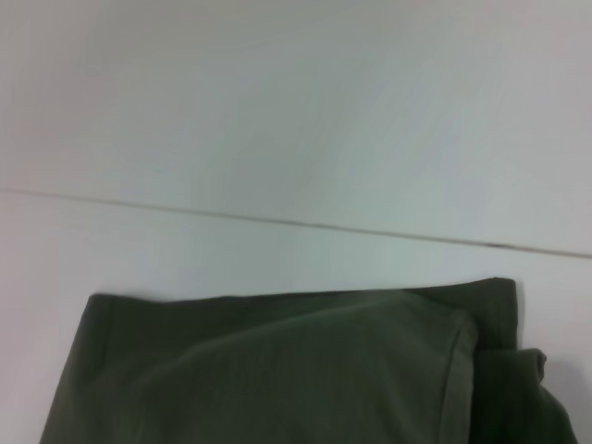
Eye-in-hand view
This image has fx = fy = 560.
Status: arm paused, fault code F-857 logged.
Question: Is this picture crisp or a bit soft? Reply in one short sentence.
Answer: The picture is a bit soft and slightly blurry.

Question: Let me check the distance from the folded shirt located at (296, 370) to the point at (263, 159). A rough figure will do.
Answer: Around 18 centimeters.

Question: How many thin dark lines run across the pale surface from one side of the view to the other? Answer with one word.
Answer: One

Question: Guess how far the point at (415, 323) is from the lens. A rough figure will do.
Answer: Around 32 centimeters.

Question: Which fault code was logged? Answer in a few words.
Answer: Fault code F-857

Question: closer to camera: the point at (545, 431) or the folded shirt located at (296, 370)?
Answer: The point at (545, 431).

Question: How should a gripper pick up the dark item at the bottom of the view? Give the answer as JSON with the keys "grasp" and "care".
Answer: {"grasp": "pinch a raised fold of the fabric", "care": "lift slowly so it does not slip or unfold"}

